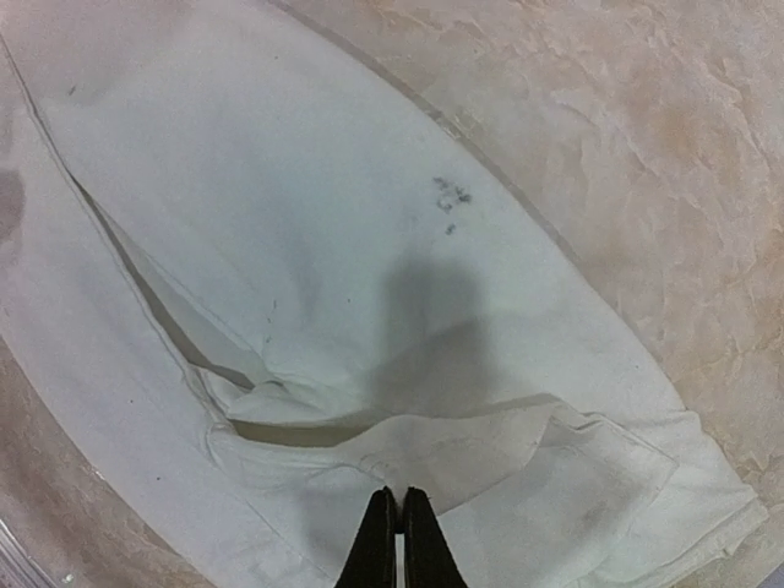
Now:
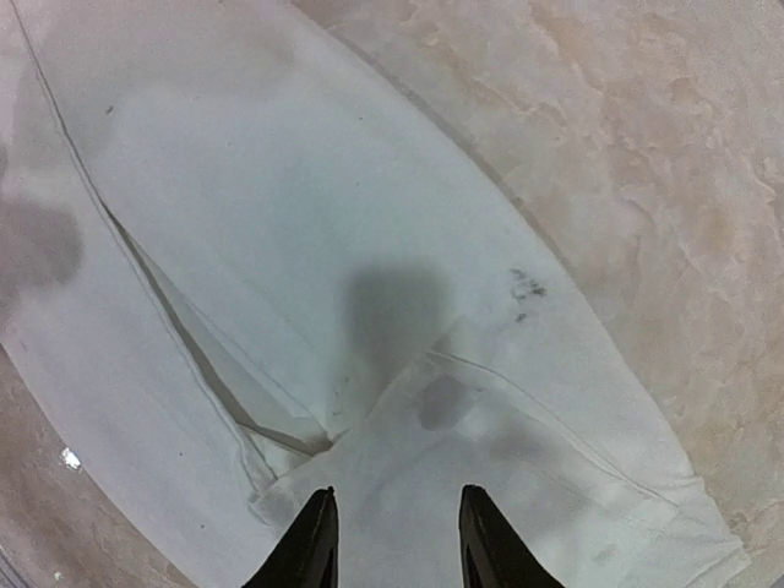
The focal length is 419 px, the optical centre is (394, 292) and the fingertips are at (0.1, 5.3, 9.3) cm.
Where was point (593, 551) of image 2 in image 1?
[579, 507]
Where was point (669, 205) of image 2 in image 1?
[611, 107]
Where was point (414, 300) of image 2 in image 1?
[334, 217]
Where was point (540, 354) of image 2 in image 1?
[477, 267]
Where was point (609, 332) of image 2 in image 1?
[557, 242]
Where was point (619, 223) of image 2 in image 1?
[554, 128]
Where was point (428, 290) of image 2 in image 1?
[347, 207]
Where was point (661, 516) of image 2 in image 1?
[655, 463]
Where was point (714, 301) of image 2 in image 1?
[683, 209]
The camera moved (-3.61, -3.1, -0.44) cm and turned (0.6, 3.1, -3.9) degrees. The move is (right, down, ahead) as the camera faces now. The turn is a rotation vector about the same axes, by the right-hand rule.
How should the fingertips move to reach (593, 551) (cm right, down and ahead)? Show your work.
In image 1: (579, 507)
Lens distortion: too large to triangulate
Depth by eye ≈ 17.6 cm
Right of the camera ≈ 10.7 cm
Down from the camera ≈ 13.9 cm
From the fingertips = (right, down, depth) − fingertips = (10.7, 13.9, 17.6) − (0.1, 5.3, 9.3) = (10.6, 8.6, 8.3) cm
Between the fingers? no
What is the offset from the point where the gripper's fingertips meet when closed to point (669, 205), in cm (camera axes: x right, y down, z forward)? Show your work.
In image 1: (611, 107)
Lens distortion: too large to triangulate
Depth by eye ≈ 15.9 cm
Right of the camera ≈ 12.5 cm
Down from the camera ≈ -4.0 cm
From the fingertips = (right, down, depth) − fingertips = (12.5, -4.0, 15.9) − (0.1, 5.3, 9.3) = (12.4, -9.3, 6.6) cm
Between the fingers? no
